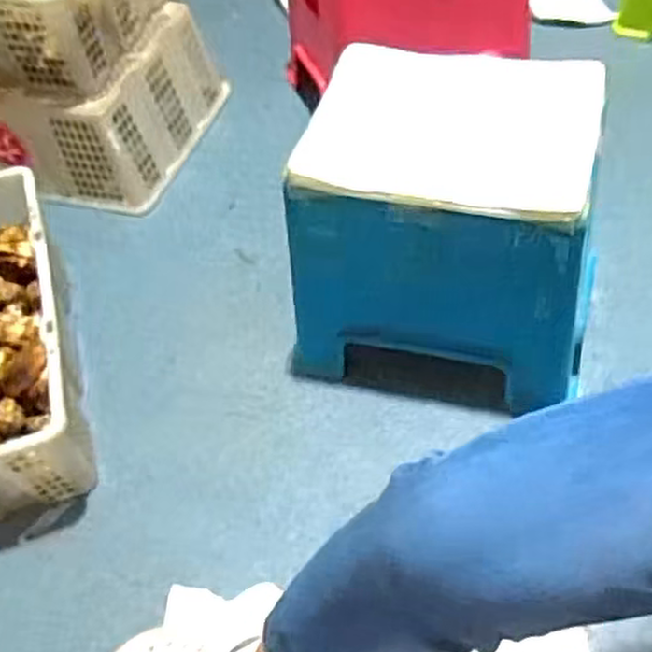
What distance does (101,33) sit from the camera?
3.719 feet

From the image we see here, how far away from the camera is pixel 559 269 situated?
0.773m

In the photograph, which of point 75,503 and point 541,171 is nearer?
point 541,171

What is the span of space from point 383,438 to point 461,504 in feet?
1.836

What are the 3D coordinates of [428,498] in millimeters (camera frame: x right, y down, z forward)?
(50, 85, 346)

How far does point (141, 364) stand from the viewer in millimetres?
1021

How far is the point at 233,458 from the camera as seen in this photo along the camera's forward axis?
91.3 centimetres

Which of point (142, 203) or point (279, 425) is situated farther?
point (142, 203)

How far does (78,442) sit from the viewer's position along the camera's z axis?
2.829 ft

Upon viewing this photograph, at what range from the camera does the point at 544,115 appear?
781 millimetres

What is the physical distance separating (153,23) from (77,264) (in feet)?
1.301

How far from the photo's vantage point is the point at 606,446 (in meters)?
0.342

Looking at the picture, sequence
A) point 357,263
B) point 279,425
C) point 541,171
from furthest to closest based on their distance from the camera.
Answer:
1. point 279,425
2. point 357,263
3. point 541,171

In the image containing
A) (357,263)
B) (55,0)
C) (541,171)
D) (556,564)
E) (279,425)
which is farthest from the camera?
(55,0)

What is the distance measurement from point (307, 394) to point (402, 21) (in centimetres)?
56.5

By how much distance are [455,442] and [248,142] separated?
2.292 ft

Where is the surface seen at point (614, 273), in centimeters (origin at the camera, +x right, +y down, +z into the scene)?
(39.5, -6.8, 99.1)

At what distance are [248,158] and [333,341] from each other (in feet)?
1.693

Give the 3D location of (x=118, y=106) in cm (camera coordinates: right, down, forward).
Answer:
(-30.0, -31.2, 114.7)

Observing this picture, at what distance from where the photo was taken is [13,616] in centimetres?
81.4

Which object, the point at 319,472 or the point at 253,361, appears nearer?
the point at 319,472

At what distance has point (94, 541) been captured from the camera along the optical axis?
2.809 ft

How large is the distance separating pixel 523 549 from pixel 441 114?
0.577 meters
